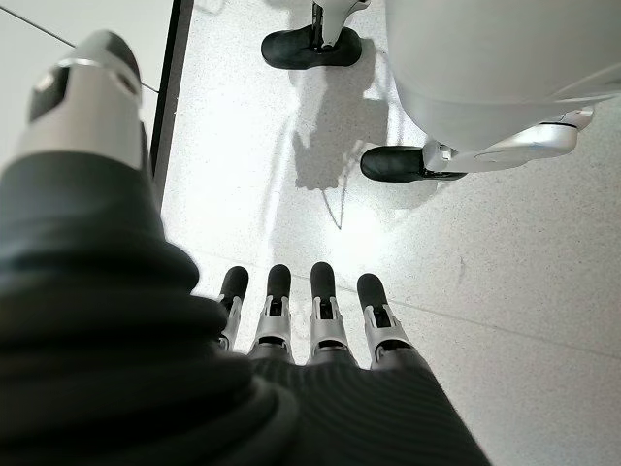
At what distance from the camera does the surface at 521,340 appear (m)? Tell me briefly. In camera coordinates, the surface at 521,340 has a depth of 0.579 metres.
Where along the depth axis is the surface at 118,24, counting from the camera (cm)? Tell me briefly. The range from the camera to the surface at 118,24 is 43.4 centimetres.
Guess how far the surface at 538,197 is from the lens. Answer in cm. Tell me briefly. The camera is separated from the surface at 538,197 by 56.8 centimetres.
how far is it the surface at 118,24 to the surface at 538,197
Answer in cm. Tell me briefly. The surface at 538,197 lies at a distance from the surface at 118,24 of about 74.0 centimetres.
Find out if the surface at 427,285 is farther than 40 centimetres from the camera Yes.
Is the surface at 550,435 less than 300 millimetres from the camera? No.
